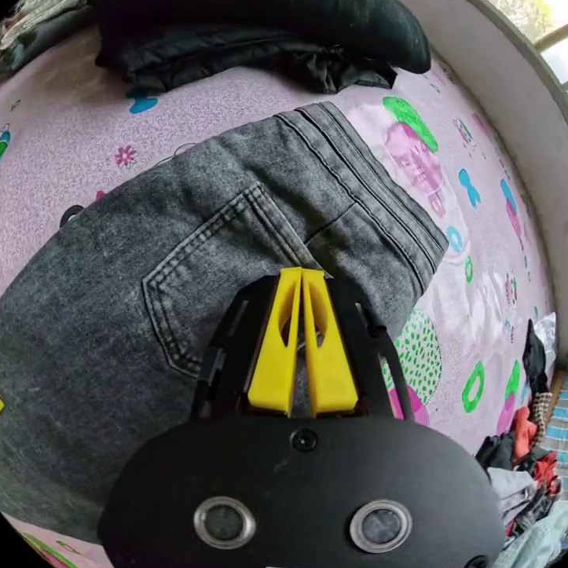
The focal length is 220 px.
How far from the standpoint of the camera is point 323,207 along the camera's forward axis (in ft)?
0.515

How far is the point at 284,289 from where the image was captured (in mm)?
101

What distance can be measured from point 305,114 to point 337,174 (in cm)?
6.8

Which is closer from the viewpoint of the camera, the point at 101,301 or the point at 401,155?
the point at 101,301

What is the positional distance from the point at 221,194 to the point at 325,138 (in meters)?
0.105

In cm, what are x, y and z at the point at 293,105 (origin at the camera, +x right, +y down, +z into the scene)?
(0.8, -21.0, 20.8)

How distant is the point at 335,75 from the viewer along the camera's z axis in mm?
212

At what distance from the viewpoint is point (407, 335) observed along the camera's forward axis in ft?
0.715

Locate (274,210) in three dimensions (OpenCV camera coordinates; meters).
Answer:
(-0.007, -0.051, 0.149)

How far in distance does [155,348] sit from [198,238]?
0.079 m

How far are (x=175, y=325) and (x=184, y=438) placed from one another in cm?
9.8

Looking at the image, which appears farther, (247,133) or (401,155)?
(401,155)

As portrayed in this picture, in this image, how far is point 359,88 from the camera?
25.0cm

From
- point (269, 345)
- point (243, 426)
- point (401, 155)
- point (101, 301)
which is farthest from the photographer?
point (401, 155)

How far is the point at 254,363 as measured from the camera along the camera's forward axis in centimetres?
7.2

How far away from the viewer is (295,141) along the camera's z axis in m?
0.155

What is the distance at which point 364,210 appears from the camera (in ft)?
0.545

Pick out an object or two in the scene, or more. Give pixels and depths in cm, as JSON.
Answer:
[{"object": "jeans", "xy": [180, 294], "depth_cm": 13.5}, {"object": "waistband", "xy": [360, 183], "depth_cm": 17.3}, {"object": "stitched back pocket", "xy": [227, 262], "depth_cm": 14.1}]
